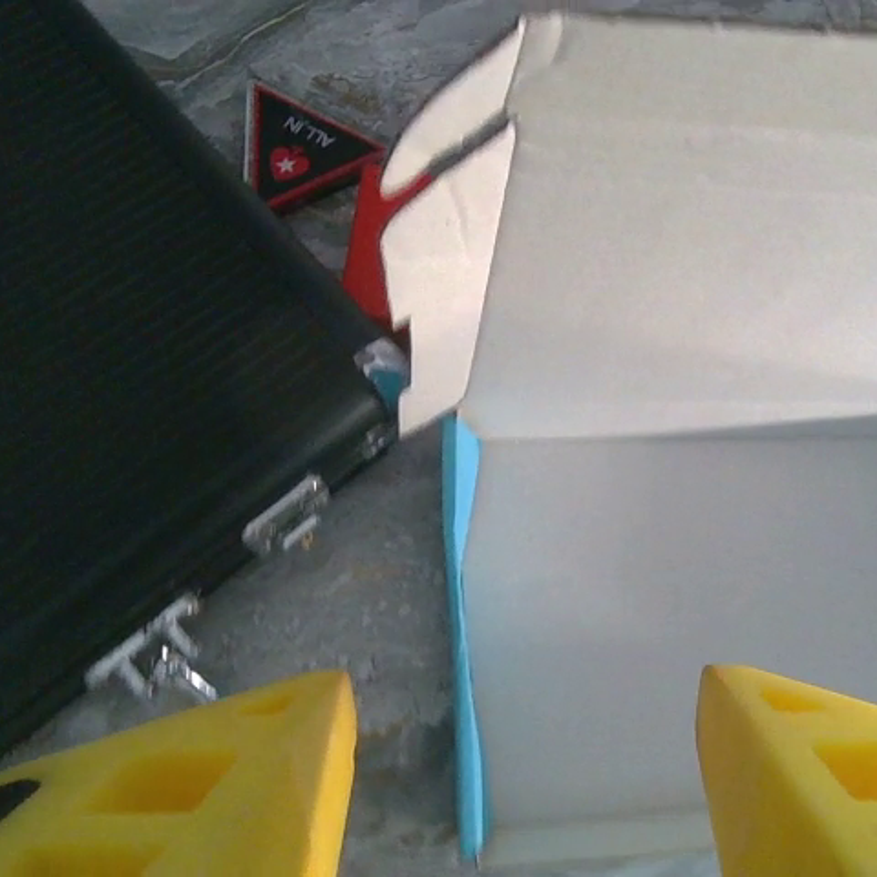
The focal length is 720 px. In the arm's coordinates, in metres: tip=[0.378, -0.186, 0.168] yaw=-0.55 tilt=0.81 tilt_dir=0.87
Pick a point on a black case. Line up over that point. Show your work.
Black case: at (86, 366)
Where the gripper would land: (458, 703)
Offset right in the image ≈ -0.101 m
Offset up in the image ≈ 0.081 m
Image right, in the arm's axes = (cos(yaw), sin(yaw)) = (cos(-0.55), sin(-0.55)) = (0.853, -0.523)
Image up, in the arm's axes = (-sin(yaw), cos(yaw)) = (0.523, 0.853)
Move = offset right · image right + offset up · image up = -0.101 · (0.853, -0.523) + 0.081 · (0.523, 0.853) = (-0.044, 0.122) m
New position = tip + move = (0.378, -0.186) + (-0.044, 0.122) = (0.334, -0.064) m
Length of the move = √((-0.044)² + 0.122²) = 0.130 m
Lined up before moving (within 0.02 m)? 0.130 ≥ 0.02, so no
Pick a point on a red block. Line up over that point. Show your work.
Red block: at (362, 256)
Where the gripper would land: (458, 703)
Offset right in the image ≈ -0.038 m
Offset up in the image ≈ 0.142 m
Image right, in the arm's axes = (cos(yaw), sin(yaw)) = (cos(-0.55), sin(-0.55)) = (0.853, -0.523)
Image up, in the arm's axes = (-sin(yaw), cos(yaw)) = (0.523, 0.853)
Move = offset right · image right + offset up · image up = -0.038 · (0.853, -0.523) + 0.142 · (0.523, 0.853) = (0.042, 0.141) m
New position = tip + move = (0.378, -0.186) + (0.042, 0.141) = (0.420, -0.045) m
Length of the move = √(0.042² + 0.141²) = 0.147 m
Lined up before moving (within 0.02 m)? 0.147 ≥ 0.02, so no
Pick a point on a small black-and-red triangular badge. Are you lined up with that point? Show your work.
Small black-and-red triangular badge: at (300, 150)
Where the gripper would land: (458, 703)
Offset right in the image ≈ -0.067 m
Offset up in the image ≈ 0.201 m
Image right, in the arm's axes = (cos(yaw), sin(yaw)) = (cos(-0.55), sin(-0.55)) = (0.853, -0.523)
Image up, in the arm's axes = (-sin(yaw), cos(yaw)) = (0.523, 0.853)
Move = offset right · image right + offset up · image up = -0.067 · (0.853, -0.523) + 0.201 · (0.523, 0.853) = (0.048, 0.206) m
New position = tip + move = (0.378, -0.186) + (0.048, 0.206) = (0.426, 0.020) m
Length of the move = √(0.048² + 0.206²) = 0.212 m
Lined up (within 0.02 m)? 0.212 ≥ 0.02, so no
